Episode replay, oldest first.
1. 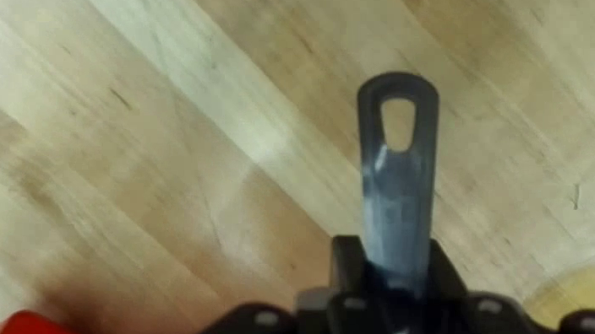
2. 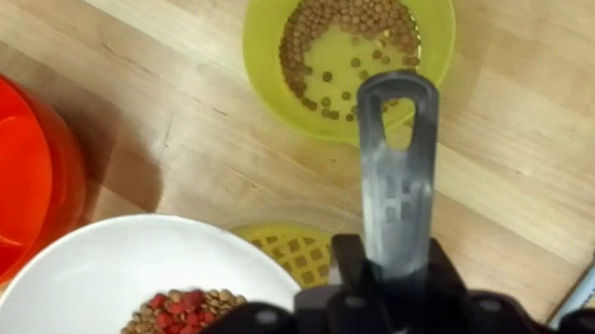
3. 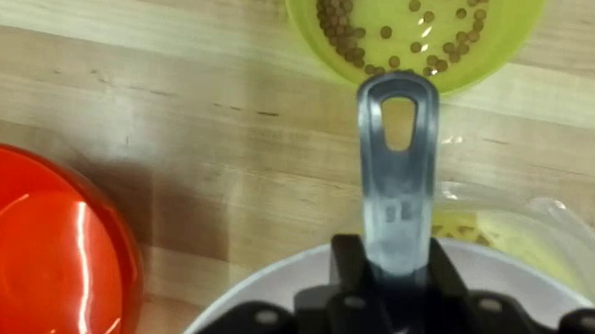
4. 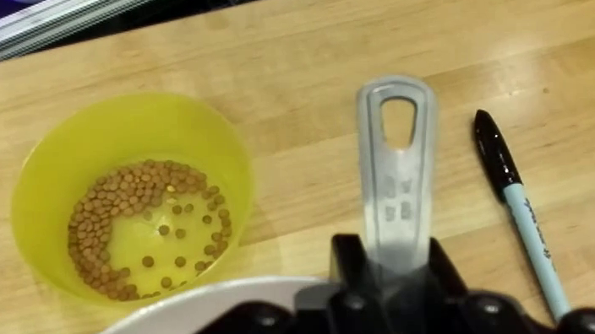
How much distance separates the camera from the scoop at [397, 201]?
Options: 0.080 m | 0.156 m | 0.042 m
0.156 m
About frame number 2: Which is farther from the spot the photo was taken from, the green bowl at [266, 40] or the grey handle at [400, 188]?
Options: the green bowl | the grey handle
the green bowl
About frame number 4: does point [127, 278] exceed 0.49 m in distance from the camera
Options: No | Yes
No
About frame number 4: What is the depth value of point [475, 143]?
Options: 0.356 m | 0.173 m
0.356 m
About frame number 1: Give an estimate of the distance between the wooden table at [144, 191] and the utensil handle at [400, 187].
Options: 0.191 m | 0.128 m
0.128 m
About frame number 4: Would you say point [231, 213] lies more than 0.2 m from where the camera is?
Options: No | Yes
Yes
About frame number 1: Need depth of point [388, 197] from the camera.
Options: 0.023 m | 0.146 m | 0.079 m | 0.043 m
0.146 m
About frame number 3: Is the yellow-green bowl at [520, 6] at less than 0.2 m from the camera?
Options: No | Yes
No
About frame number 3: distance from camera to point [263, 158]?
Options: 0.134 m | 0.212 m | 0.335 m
0.335 m
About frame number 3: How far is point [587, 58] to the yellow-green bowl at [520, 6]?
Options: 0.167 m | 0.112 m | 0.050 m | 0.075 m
0.050 m
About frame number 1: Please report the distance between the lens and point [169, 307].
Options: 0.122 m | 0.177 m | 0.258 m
0.258 m
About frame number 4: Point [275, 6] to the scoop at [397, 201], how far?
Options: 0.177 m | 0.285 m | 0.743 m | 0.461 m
0.285 m
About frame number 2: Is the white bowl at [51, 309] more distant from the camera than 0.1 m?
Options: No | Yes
Yes
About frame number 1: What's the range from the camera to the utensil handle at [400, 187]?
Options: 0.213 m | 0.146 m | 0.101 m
0.146 m
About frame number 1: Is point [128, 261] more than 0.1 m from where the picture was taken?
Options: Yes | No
Yes
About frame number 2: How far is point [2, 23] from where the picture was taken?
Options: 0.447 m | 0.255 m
0.447 m
